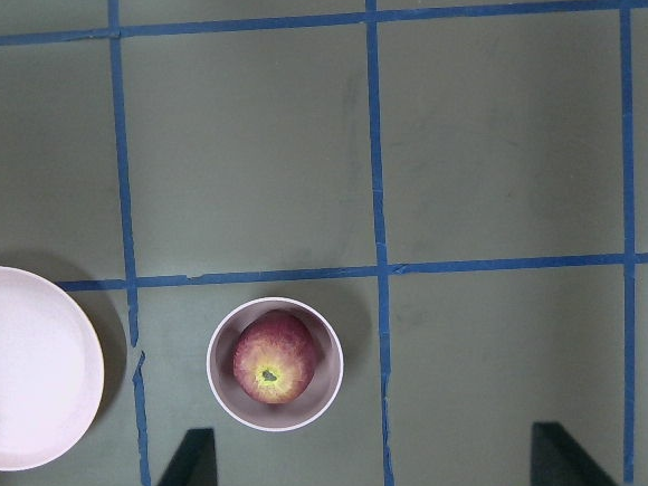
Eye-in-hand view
1. How wide is the bowl at (268,417), for grasping purposes? Tell me briefly.
Maybe 120 millimeters.
2. Would a 100 millimeters slot accommodate the apple at (276,354) widthwise? Return a boolean.
True
3. How far apart, point to point, are the bowl at (268,417) and the apple at (276,354)? Tell me briefly.
Somewhere around 73 millimeters.
4. Quick one: depth of the bowl at (268,417)? Answer in a sentence.
It's about 471 millimeters away.
5. So how far away from us is the apple at (276,354) in this picture? Answer in a sentence.
The camera is 437 millimeters from the apple at (276,354).
